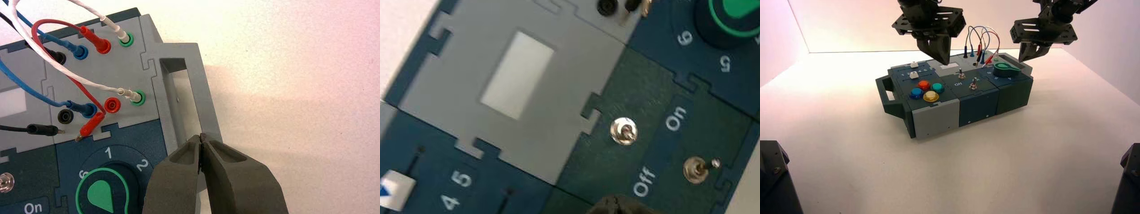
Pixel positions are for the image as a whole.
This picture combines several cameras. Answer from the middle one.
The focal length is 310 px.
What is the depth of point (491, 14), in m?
0.183
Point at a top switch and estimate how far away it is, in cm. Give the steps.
Location: (624, 130)
Edge pixels: (623, 117), (623, 145)
Size in pixels = 145 - 117 = 28 px
Actual size: about 1.7 cm
Distance = focal length * actual size / size in pixels = 310 * 1.7 / 28 = 18.8 cm
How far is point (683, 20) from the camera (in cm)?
20.1
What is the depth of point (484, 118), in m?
0.182
